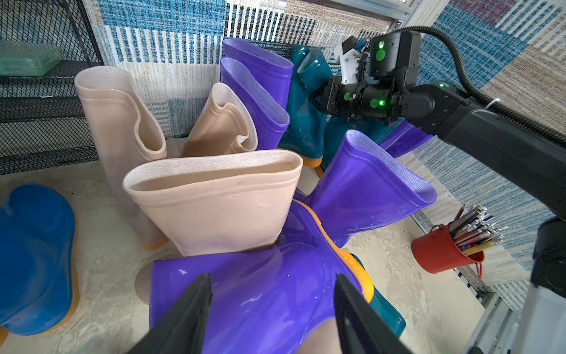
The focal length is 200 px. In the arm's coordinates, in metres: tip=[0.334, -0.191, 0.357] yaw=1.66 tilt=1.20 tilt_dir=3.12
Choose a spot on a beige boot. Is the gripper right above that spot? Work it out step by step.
Beige boot: pixel (217, 202)
Spot straight below the gripper: (239, 316)
Gap right in the image ≈ -0.037 m
Gap up in the image ≈ 0.084 m
Image right, in the arm's axes = (cos(yaw), sin(yaw)) = (cos(1.66), sin(1.66)) = (-0.089, 0.996)
Image up, in the arm's axes = (-sin(yaw), cos(yaw)) = (-0.996, -0.089)
Move = gap right * image right + gap up * image up = -0.037 * (-0.089, 0.996) + 0.084 * (-0.996, -0.089) = (-0.080, -0.044) m
New position = tip + move = (0.334, -0.191) + (-0.080, -0.044) = (0.254, -0.235) m
Distance to move = sqrt((-0.080)^2 + (-0.044)^2) = 0.091 m
Lined up (within 0.02 m)? 0.091 >= 0.02, so no
